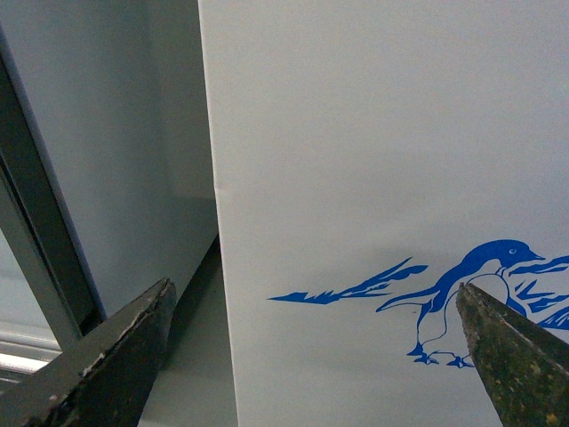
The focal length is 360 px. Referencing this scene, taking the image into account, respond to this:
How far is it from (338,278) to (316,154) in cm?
9.7

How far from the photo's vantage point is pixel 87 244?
410 mm

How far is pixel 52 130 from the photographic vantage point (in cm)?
34.4

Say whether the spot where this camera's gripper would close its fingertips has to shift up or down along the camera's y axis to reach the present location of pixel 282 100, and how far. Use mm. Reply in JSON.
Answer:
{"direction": "up", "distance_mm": 85}

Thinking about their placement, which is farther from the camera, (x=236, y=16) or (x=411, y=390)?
(x=411, y=390)

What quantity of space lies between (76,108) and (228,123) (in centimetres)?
26.2

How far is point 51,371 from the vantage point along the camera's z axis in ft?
0.210

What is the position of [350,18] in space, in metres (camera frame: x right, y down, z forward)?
(0.031, -0.094, 0.165)

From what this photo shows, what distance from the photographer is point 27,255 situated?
1.174 feet

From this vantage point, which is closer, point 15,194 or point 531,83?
point 531,83

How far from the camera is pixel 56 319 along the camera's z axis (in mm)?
412

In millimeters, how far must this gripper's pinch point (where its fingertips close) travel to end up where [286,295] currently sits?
175

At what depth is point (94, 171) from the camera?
0.410 m

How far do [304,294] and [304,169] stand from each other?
104 mm

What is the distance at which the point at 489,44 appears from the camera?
16.4cm

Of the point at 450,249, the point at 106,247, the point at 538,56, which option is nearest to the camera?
the point at 538,56

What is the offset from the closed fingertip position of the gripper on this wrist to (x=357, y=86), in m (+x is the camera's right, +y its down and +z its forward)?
(0.029, -0.089, 0.080)

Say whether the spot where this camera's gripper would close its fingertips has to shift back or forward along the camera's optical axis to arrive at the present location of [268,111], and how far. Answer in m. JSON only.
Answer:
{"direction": "forward", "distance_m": 0.093}

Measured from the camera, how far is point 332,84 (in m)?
0.183

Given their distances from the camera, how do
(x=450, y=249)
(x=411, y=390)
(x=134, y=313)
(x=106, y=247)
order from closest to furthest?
(x=134, y=313), (x=450, y=249), (x=411, y=390), (x=106, y=247)

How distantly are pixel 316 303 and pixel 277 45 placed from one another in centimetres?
18.0

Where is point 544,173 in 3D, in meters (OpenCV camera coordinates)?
(0.144, -0.025, 0.195)

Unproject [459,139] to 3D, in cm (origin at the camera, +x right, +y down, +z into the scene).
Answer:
(9.4, -4.3, 19.0)

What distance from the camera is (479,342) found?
89 mm

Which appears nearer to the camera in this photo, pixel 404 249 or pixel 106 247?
pixel 404 249

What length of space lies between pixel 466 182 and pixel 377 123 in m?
0.064

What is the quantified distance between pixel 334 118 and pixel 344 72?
0.079 feet
